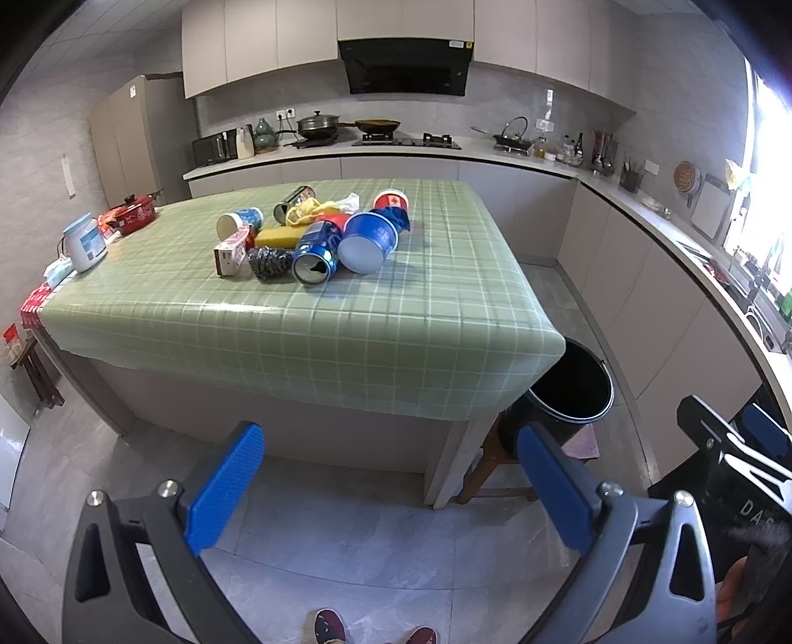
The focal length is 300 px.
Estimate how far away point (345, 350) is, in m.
0.37
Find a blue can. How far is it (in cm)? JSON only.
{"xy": [315, 264], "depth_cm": 38.5}
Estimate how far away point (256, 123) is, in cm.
196.6
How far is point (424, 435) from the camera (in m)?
0.82
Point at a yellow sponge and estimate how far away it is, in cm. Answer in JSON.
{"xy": [281, 236], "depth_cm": 49.7}
